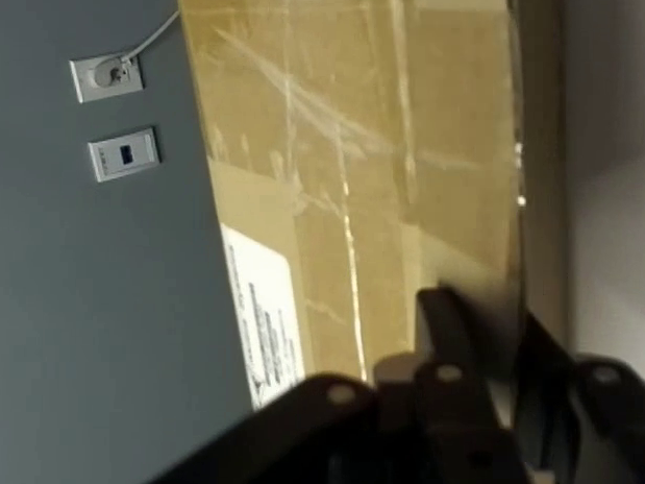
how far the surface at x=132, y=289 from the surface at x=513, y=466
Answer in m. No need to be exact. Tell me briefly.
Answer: Between the surface at x=132, y=289 and the surface at x=513, y=466, the distance is 1.36 metres.
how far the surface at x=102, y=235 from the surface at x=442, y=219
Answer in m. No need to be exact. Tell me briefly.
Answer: Between the surface at x=102, y=235 and the surface at x=442, y=219, the distance is 1.26 metres.
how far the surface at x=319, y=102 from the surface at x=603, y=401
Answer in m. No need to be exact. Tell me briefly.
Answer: Between the surface at x=319, y=102 and the surface at x=603, y=401, the distance is 0.10 metres.
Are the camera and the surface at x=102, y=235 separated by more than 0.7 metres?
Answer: Yes
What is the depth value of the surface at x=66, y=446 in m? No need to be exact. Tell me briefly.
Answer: Measured from the camera, the surface at x=66, y=446 is 1.37 metres away.
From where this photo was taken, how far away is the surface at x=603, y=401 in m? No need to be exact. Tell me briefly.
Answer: Seen from the camera, the surface at x=603, y=401 lies at a depth of 0.12 metres.
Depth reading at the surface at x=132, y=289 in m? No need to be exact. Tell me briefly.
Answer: From where the picture was taken, the surface at x=132, y=289 is about 1.40 metres away.
